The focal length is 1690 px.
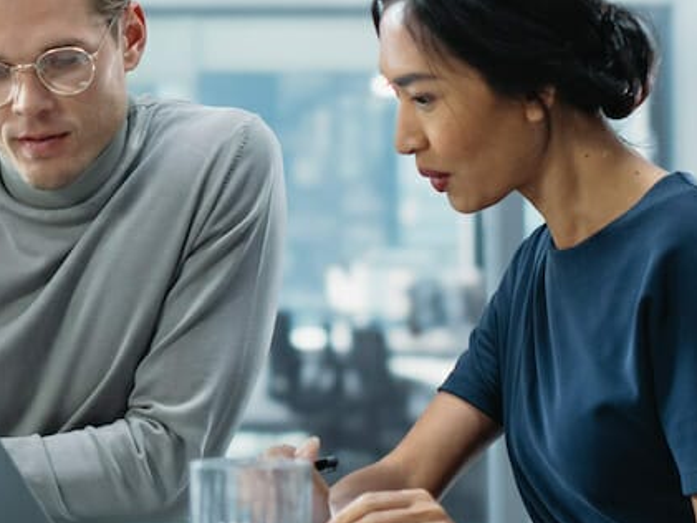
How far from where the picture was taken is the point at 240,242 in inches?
77.4

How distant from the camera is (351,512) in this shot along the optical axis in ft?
4.82

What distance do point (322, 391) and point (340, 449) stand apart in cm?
13

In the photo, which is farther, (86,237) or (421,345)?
(421,345)

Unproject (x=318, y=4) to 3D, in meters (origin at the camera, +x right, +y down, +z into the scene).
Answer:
(-0.07, -0.57, 3.72)

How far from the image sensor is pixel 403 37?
68.6 inches

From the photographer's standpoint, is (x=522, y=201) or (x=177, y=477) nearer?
(x=177, y=477)

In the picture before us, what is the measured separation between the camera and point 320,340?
12.2ft

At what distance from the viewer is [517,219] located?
12.1 feet

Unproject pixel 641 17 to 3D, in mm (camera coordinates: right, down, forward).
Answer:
(312, -260, 1823)

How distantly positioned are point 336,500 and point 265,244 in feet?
1.19

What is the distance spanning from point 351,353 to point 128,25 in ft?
5.66

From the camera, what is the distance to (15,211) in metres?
2.02

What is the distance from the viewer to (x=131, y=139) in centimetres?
209

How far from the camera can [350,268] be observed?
3.73 metres

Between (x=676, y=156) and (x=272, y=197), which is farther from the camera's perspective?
(x=676, y=156)

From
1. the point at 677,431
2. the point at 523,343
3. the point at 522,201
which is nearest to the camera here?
the point at 677,431

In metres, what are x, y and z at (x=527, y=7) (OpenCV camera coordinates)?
(0.18, -0.25, 1.69)

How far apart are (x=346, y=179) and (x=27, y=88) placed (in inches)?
73.7

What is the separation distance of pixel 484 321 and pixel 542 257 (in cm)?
13

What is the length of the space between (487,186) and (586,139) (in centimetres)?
11

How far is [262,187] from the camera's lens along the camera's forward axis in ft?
6.67

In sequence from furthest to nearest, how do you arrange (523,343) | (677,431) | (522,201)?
(522,201) > (523,343) > (677,431)
